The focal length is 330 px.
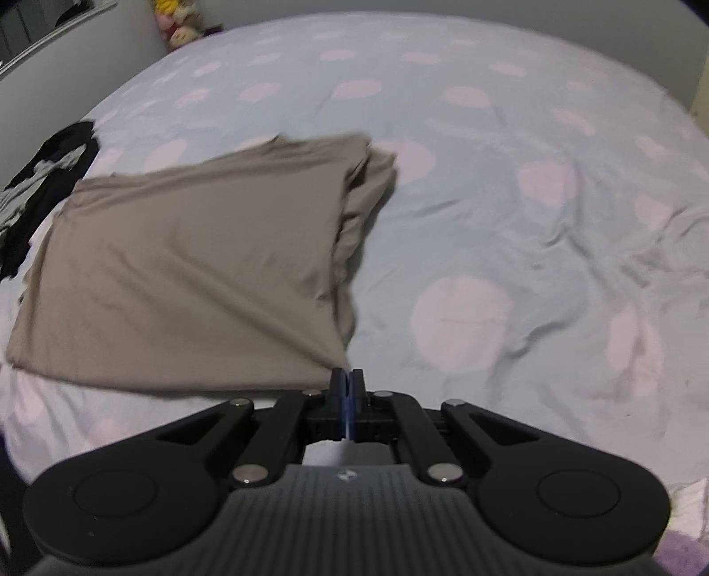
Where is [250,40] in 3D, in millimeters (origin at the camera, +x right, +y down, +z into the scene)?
(-257, -673, 650)

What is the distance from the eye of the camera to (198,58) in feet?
2.08

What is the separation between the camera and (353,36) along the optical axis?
55.5 cm

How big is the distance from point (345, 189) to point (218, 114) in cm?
29.1

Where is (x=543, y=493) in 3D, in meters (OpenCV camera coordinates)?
(0.036, 0.036, 0.044)

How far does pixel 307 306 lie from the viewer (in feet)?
0.66

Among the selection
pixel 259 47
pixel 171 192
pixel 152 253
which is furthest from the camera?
pixel 259 47

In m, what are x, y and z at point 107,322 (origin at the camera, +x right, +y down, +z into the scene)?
(-0.192, 0.023, 0.213)

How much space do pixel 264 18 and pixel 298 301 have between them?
1.95m

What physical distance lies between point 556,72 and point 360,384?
2.220ft

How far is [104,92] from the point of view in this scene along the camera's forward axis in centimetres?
111.5

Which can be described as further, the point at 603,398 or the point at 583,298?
the point at 583,298

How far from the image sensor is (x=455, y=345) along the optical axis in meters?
0.19

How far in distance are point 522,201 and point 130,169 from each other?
462mm

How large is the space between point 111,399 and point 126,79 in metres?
1.95

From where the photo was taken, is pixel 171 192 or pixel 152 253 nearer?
pixel 152 253

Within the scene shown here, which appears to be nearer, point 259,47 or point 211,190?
point 211,190

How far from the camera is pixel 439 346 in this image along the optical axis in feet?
0.62

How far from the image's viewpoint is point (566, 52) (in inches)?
20.34

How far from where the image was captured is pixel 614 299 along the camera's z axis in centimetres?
18.5

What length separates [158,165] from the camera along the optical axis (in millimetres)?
339

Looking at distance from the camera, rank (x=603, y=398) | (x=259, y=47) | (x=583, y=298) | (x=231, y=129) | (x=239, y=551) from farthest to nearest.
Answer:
(x=259, y=47)
(x=231, y=129)
(x=583, y=298)
(x=603, y=398)
(x=239, y=551)

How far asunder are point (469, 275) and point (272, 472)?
0.19 metres
